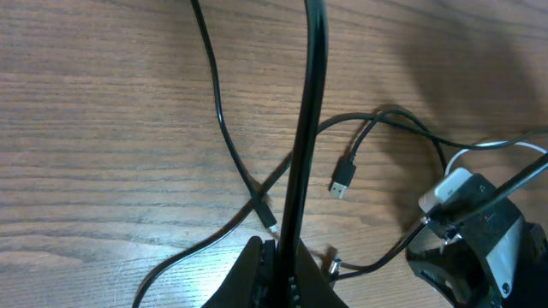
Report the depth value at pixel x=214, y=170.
23.3 cm
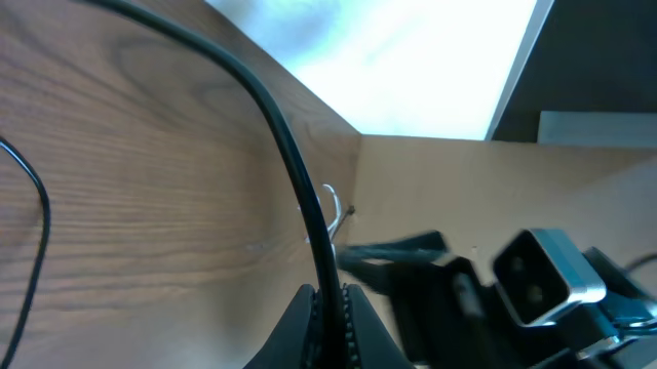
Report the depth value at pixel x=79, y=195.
28.4 cm
